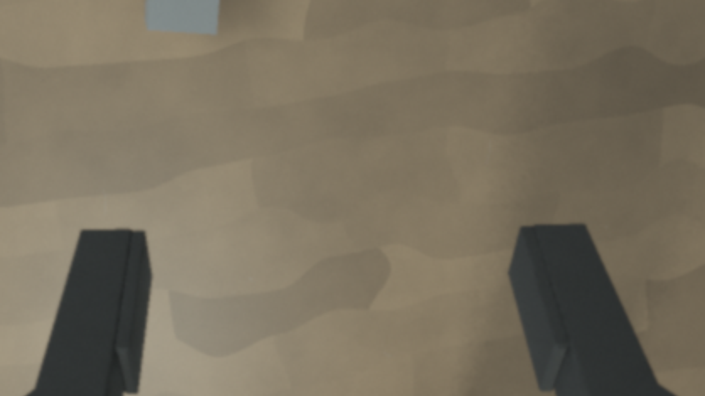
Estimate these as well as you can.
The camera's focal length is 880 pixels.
What's the lateral misalignment of the spot at (461,240) relative to the jaws?

The arm's lateral step to align the jaws with the spot at (461,240) is 113 millimeters to the right.

gripper pushed 600 millimeters where it points... still short of the spot at (682,0)? Yes or no?

No.

Right or left: which way to slide the gripper toward the spot at (682,0)?

To bring the tool in line with the spot at (682,0), nudge it right.

How much more must the gripper move forward for its fingers to be level with the spot at (461,240)?

Measured along the approach axis, the fingertips are short of the spot at (461,240) by 264 millimeters.

